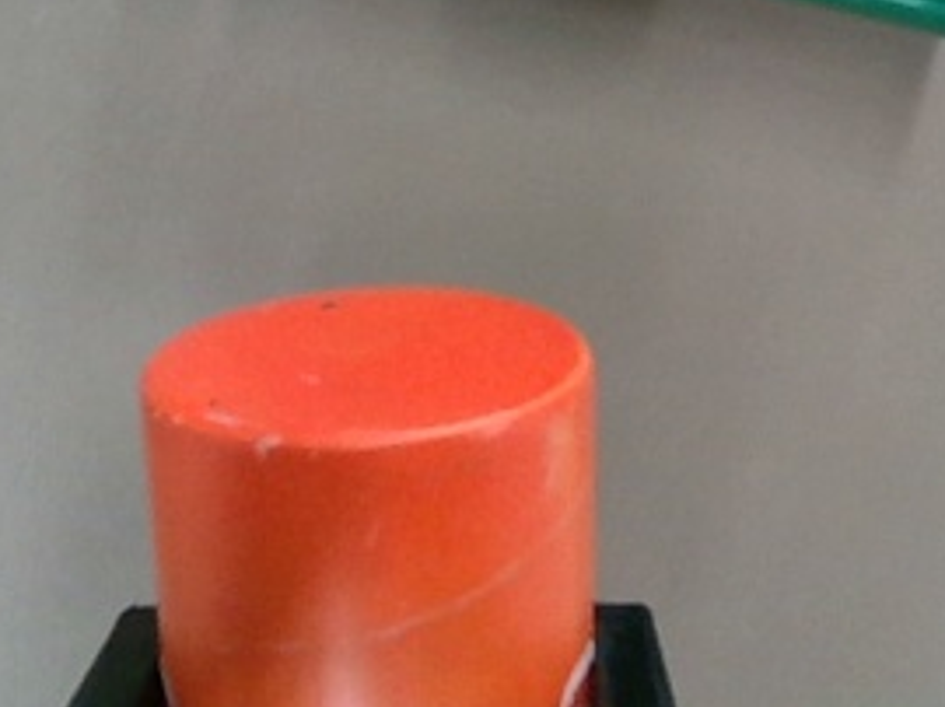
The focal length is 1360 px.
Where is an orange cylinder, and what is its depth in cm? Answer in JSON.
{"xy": [372, 456], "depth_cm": 11.5}
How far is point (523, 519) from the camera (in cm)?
12.2
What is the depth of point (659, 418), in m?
0.336
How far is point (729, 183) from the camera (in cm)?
32.6
